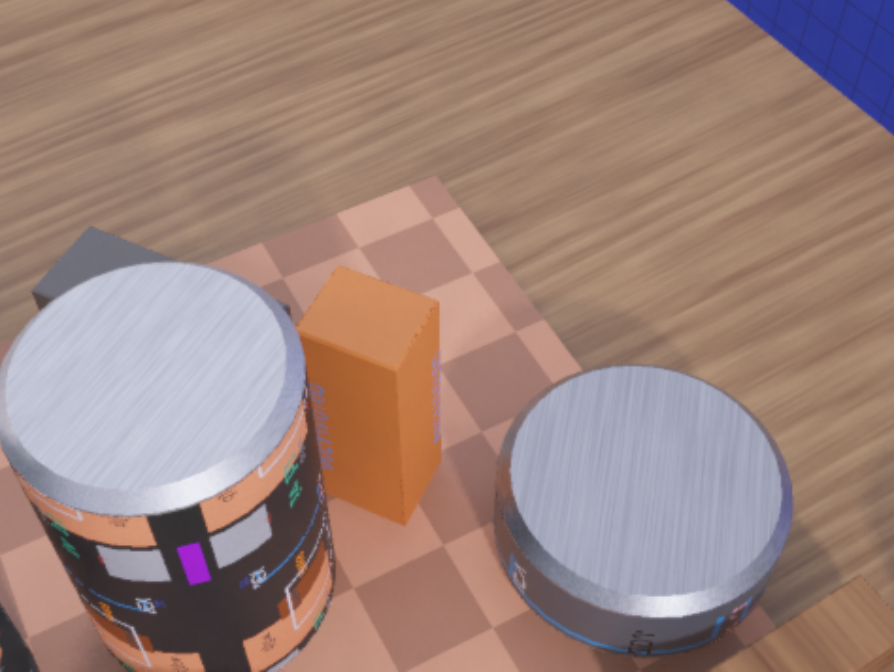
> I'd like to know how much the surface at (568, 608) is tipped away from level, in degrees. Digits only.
90
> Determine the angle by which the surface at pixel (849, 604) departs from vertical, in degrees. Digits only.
90
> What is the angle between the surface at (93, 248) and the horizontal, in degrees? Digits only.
0
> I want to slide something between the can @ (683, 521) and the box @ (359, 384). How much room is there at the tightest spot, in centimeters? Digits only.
2.1
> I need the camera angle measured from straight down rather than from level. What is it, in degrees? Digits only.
38
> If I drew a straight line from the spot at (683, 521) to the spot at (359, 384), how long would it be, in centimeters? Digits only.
9.9
